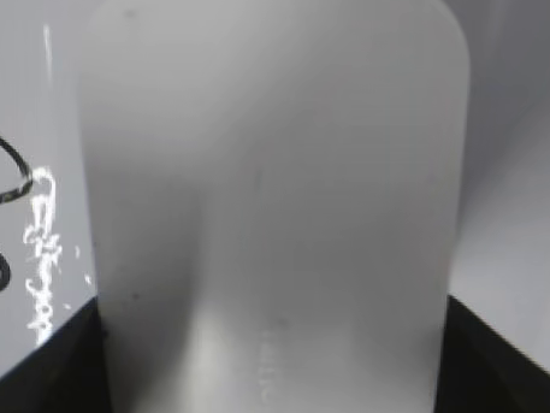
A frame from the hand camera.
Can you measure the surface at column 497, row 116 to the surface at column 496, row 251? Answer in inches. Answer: about 1.5 inches
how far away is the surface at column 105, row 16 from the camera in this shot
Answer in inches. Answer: about 3.6 inches
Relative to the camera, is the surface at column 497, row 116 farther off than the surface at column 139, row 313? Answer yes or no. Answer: yes
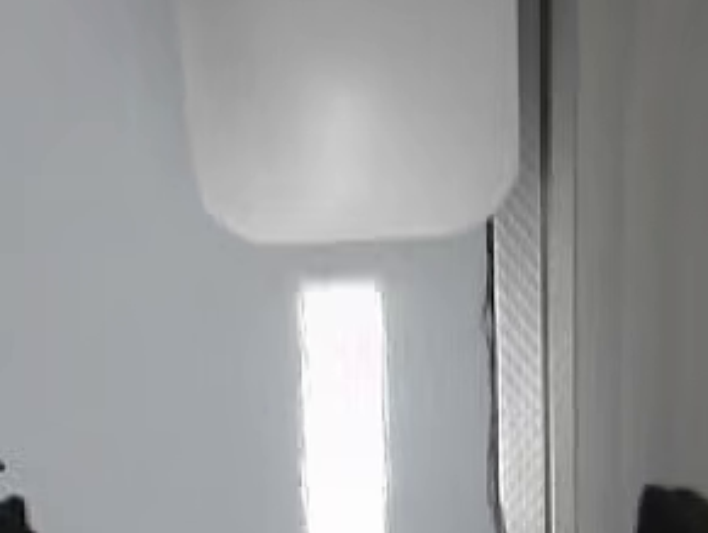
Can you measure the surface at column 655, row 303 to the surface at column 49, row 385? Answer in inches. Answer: about 5.4 inches
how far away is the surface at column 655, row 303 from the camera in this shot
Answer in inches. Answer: about 10.4 inches
